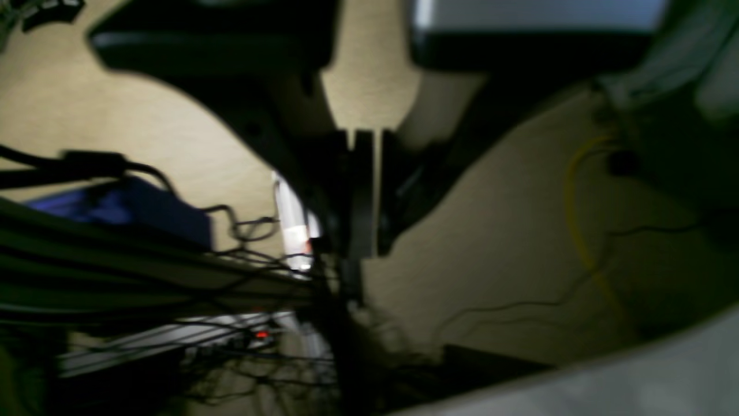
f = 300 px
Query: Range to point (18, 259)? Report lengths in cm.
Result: 15.6
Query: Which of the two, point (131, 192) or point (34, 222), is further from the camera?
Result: point (131, 192)
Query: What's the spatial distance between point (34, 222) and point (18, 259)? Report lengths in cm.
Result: 2.8
